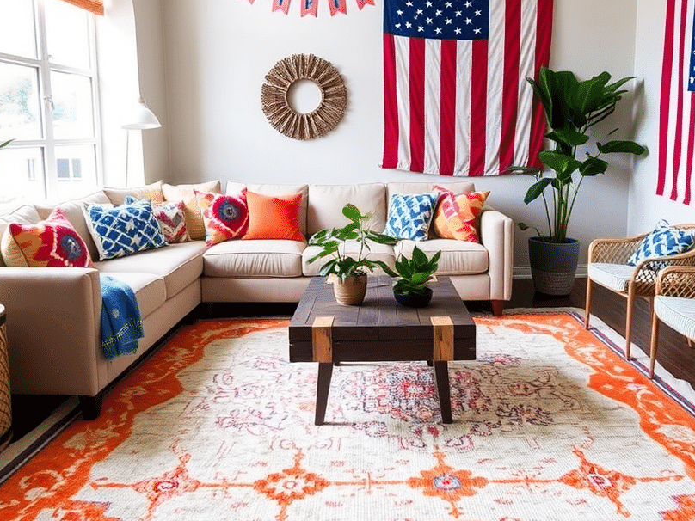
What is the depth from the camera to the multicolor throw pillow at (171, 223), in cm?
415.6
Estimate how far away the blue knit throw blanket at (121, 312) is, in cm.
277.3
